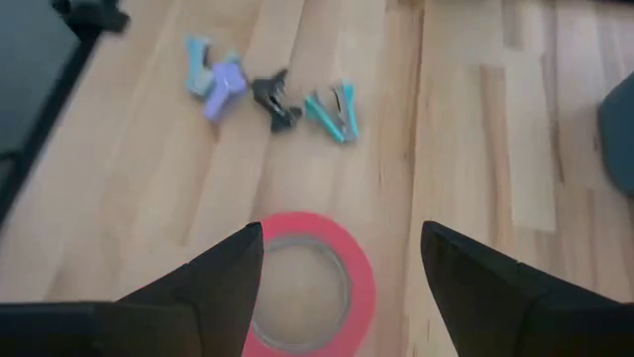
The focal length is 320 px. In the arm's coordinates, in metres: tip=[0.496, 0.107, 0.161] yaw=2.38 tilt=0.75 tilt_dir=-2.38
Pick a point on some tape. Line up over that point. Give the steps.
Tape: pixel (293, 223)
Spot straight below the gripper: (319, 281)
Gap right in the picture: about -0.022 m
Gap up in the picture: about 0.047 m
Picture right, in the arm's axes = (cos(yaw), sin(yaw)) = (cos(2.38), sin(2.38)) = (-0.724, 0.690)
Picture up, in the arm's axes = (-sin(yaw), cos(yaw)) = (-0.690, -0.724)
Move = gap right * picture right + gap up * picture up = -0.022 * (-0.724, 0.690) + 0.047 * (-0.690, -0.724) = (-0.017, -0.049) m
New position = tip + move = (0.496, 0.107) + (-0.017, -0.049) = (0.479, 0.058) m
Length of the move = sqrt((-0.017)^2 + (-0.049)^2) = 0.052 m
Lined up already (within 0.02 m)? 0.052 >= 0.02, so no
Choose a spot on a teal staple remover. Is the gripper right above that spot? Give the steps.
Teal staple remover: pixel (338, 122)
Spot straight below the gripper: (319, 281)
Gap right in the picture: about 0.017 m
Gap up in the picture: about 0.140 m
Picture right, in the arm's axes = (cos(yaw), sin(yaw)) = (cos(2.38), sin(2.38)) = (-0.724, 0.690)
Picture up, in the arm's axes = (-sin(yaw), cos(yaw)) = (-0.690, -0.724)
Move = gap right * picture right + gap up * picture up = 0.017 * (-0.724, 0.690) + 0.140 * (-0.690, -0.724) = (-0.109, -0.090) m
New position = tip + move = (0.496, 0.107) + (-0.109, -0.090) = (0.387, 0.017) m
Length of the move = sqrt((-0.109)^2 + (-0.090)^2) = 0.141 m
Lined up (within 0.02 m)? 0.141 >= 0.02, so no
